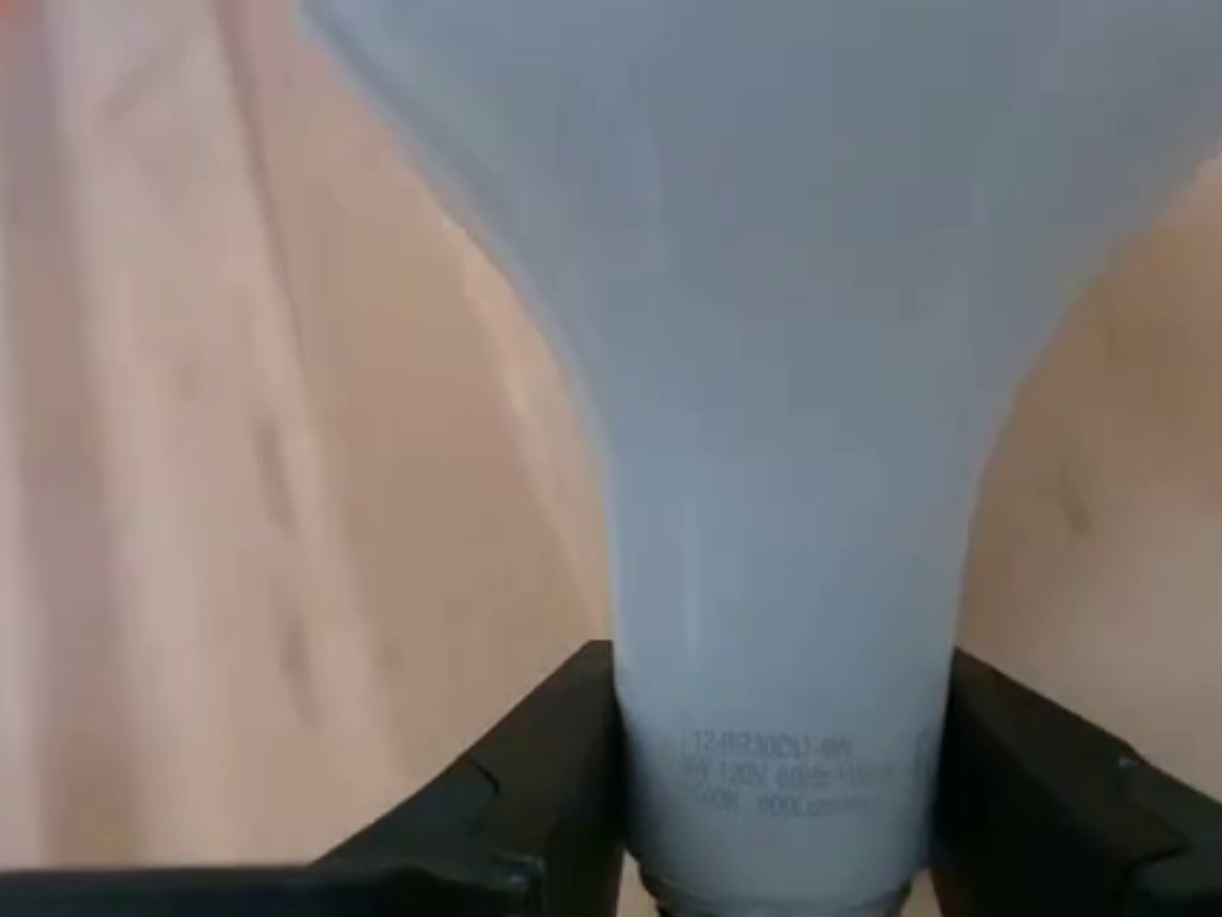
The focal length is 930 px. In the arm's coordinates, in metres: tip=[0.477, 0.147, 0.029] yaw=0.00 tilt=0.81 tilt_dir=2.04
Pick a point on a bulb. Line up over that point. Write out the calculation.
Bulb: pixel (778, 429)
Spot straight below the gripper: (786, 684)
Gap right in the picture ≈ 0.016 m
Gap up in the picture ≈ 0.011 m
Picture right, in the arm's axes = (cos(yaw), sin(yaw)) = (cos(0.00), sin(0.00)) = (1.000, 0.000)
Picture up, in the arm's axes = (-sin(yaw), cos(yaw)) = (0.000, 1.000)
Move = gap right · picture right + gap up · picture up = 0.016 · (1.000, 0.000) + 0.011 · (0.000, 1.000) = (0.016, 0.011) m
Goal = tip + move = (0.477, 0.147) + (0.016, 0.011) = (0.493, 0.158) m
Distance to move = √(0.016² + 0.011²) = 0.019 m
Lined up to begin with (within 0.02 m)? 0.019 < 0.02, so yes
